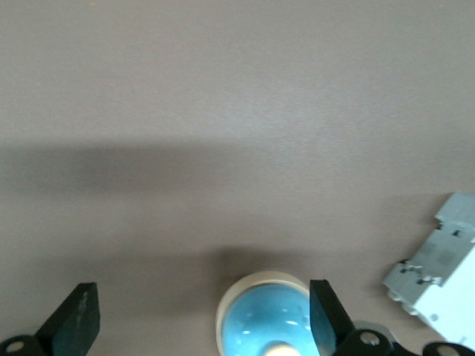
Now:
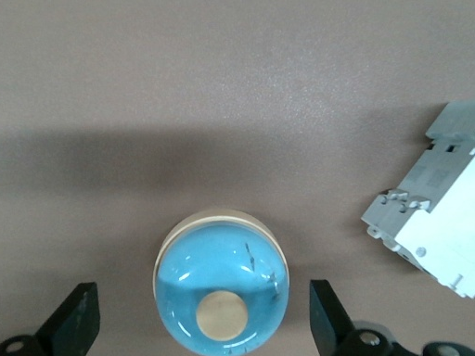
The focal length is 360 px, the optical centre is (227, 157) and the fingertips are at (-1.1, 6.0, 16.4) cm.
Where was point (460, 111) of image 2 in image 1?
[464, 204]
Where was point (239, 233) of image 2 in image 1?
[288, 294]
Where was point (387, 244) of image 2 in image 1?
[406, 309]
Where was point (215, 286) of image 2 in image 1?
[275, 339]
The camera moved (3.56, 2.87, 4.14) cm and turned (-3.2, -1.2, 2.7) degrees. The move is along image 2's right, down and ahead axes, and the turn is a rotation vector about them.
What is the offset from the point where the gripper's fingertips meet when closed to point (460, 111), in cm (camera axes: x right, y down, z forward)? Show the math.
Match in image 1: (464, 204)
Lens distortion: small
Corrected for the turn = (464, 204) rotated by (3.2, 1.2, -2.7) degrees = (475, 173)
Parallax in y = 173 − 111 = 62 px
Pixels from centre = 173 − 157 = 16 px
Depth = (focal length × move down − pixels from centre × move ahead) ÷ parallax = (360 × 2.87 − 16 × 4.14) ÷ 62 = (1033.2 − 66.24) ÷ 62 = 966.96 ÷ 62 = 15.6 cm
Right of the camera ≈ 10.3 cm
Down from the camera ≈ -2.0 cm
From the fingertips = (right, down, depth) − fingertips = (10.3, -2.0, 15.6) − (-1.1, 6.0, 16.4) = (11.4, -8.0, -0.8) cm
Between the fingers? no
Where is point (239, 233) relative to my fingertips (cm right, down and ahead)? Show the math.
Match in image 1: (288, 294)
Lens distortion: small
Corrected for the turn = (288, 294) rotated by (3.2, 1.2, -2.7) degrees = (300, 269)
Parallax in x = 300 − 239 = 61 px
Pixels from centre = 300 − 227 = 73 px
Depth = (focal length × move right − pixels from centre × move ahead) ÷ parallax = (360 × 3.56 − 73 × 4.14) ÷ 61 = (1281.6 − 302.22) ÷ 61 = 979.38 ÷ 61 = 16.1 cm
Right of the camera = (x − centre x) × depth ÷ focal length = (239 − 227) × 16.1 ÷ 360 = 0.5 cm
Down from the camera = (y − centre y) × depth ÷ focal length = (233 − 157) × 16.1 ÷ 360 = 3.4 cm
From the fingertips = (right, down, depth) − fingertips = (0.5, 3.4, 16.1) − (-1.1, 6.0, 16.4) = (1.6, -2.6, -0.3) cm
Between the fingers? no
